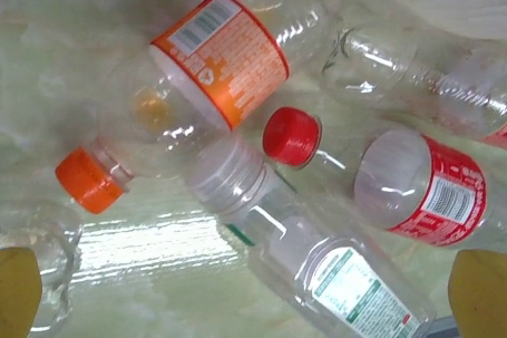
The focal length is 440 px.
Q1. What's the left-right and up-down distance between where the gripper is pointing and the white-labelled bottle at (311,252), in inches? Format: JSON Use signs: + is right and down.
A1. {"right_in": 1.4, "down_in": 4.2}

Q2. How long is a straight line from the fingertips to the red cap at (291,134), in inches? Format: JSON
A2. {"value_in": 5.3}

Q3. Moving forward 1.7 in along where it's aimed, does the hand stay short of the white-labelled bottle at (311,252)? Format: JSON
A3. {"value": true}

